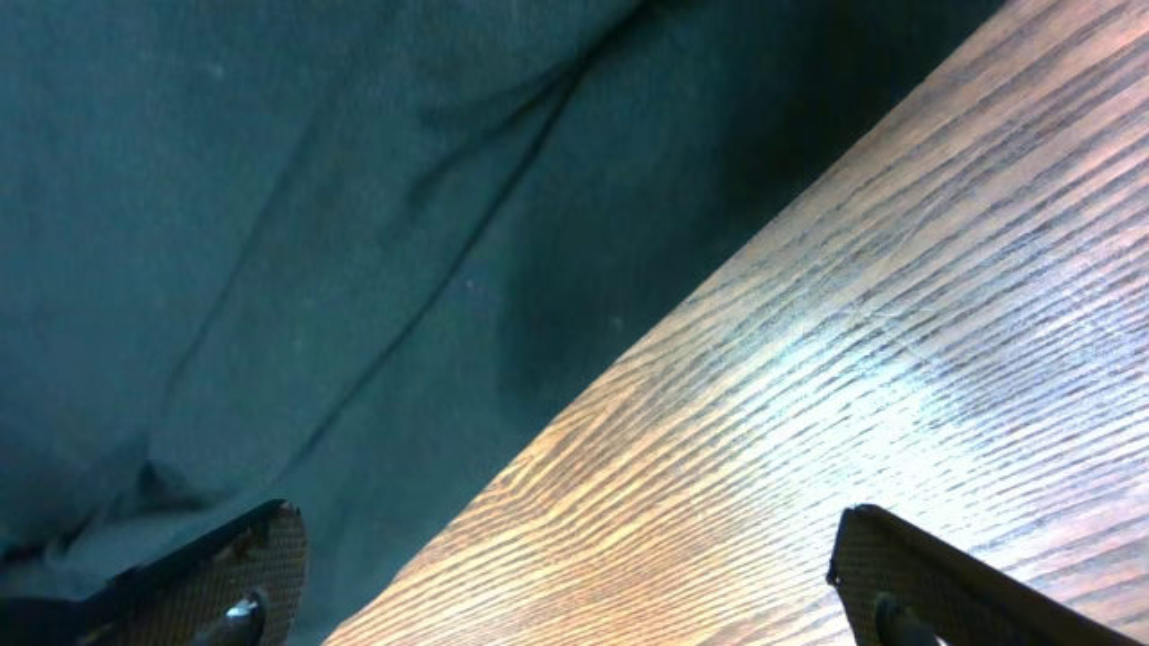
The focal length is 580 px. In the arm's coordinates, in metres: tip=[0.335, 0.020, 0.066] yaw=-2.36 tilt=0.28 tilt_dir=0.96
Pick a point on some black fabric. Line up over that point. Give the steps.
Black fabric: pixel (365, 209)
Spot straight below the gripper: (646, 328)
Gap right in the picture ~ -0.084 m
Gap up in the picture ~ 0.025 m
Picture right, in the arm's axes = (cos(yaw), sin(yaw)) = (cos(-2.36), sin(-2.36)) = (-0.710, -0.704)
Picture up, in the arm's axes = (-sin(yaw), cos(yaw)) = (0.704, -0.710)
Move = gap right * picture right + gap up * picture up = -0.084 * (-0.710, -0.704) + 0.025 * (0.704, -0.710) = (0.077, 0.041) m
New position = tip + move = (0.335, 0.020) + (0.077, 0.041) = (0.412, 0.061) m
Distance to move = sqrt(0.077**2 + 0.041**2) = 0.087 m
Lined up to begin with (within 0.02 m)? 0.087 >= 0.02, so no
